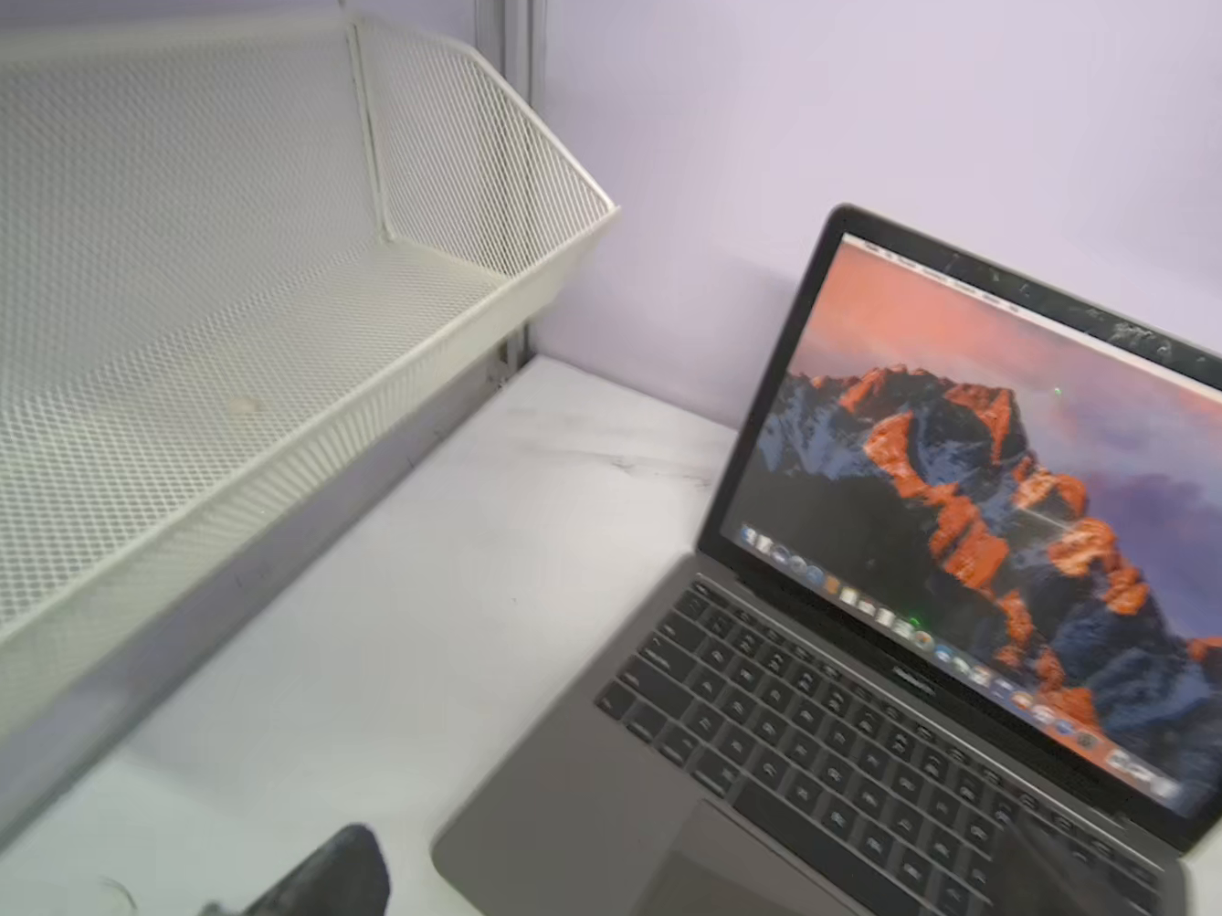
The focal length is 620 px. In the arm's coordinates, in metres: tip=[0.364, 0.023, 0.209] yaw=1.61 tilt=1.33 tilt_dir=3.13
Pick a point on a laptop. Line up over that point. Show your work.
Laptop: at (1055, 561)
Going straight down, the gripper lands: below the picture
Gap right in the picture: about 0.201 m
Gap up in the picture: about 0.182 m
Picture right, in the arm's axes = (cos(yaw), sin(yaw)) = (cos(1.61), sin(1.61)) = (-0.039, 0.999)
Picture up, in the arm's axes = (-sin(yaw), cos(yaw)) = (-0.999, -0.039)
Move = gap right * picture right + gap up * picture up = 0.201 * (-0.039, 0.999) + 0.182 * (-0.999, -0.039) = (-0.190, 0.194) m
Goal = tip + move = (0.364, 0.023) + (-0.190, 0.194) = (0.174, 0.217) m
Length of the move = sqrt((-0.190)^2 + 0.194^2) = 0.272 m
Lined up to begin with (within 0.02 m)? 0.272 >= 0.02, so no
